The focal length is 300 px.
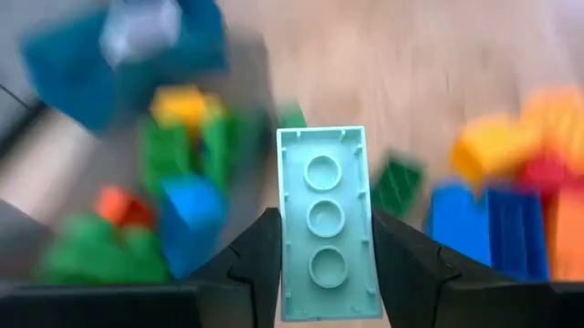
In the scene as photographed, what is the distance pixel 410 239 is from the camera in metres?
0.078

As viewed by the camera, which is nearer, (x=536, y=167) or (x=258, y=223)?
(x=258, y=223)

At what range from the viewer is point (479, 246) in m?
0.172

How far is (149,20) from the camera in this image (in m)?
0.319

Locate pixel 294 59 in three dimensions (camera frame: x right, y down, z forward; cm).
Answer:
(0.0, -12.4, 33.8)

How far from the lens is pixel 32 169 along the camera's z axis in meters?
0.303

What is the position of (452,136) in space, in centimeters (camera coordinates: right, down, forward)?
(13.6, -2.7, 25.3)

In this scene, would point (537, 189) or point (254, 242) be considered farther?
point (537, 189)

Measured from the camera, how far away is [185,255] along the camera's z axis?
18.5 centimetres

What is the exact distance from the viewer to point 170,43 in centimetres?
26.2

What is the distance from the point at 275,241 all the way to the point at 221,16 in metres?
0.279

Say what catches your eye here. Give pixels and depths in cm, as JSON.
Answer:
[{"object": "pale mint brick", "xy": [324, 219], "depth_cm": 10.4}]

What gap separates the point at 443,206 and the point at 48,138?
0.398 metres

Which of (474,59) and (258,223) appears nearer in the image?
(258,223)

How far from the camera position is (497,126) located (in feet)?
0.709

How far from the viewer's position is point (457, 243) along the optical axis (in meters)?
0.175

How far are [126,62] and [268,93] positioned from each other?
0.414ft

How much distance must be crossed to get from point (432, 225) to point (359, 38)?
0.245 meters
